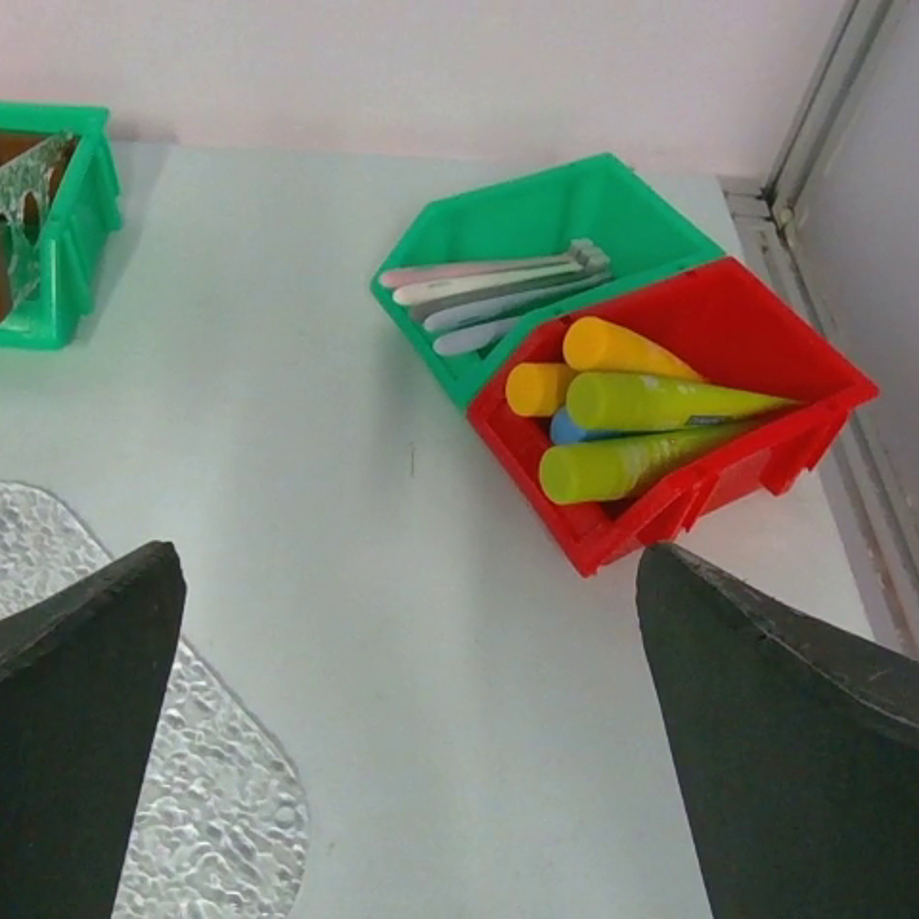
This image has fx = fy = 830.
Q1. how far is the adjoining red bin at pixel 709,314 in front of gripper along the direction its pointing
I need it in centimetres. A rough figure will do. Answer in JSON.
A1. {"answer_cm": 29}

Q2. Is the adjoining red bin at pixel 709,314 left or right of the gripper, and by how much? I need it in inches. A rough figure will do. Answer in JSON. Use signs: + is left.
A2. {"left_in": -7}

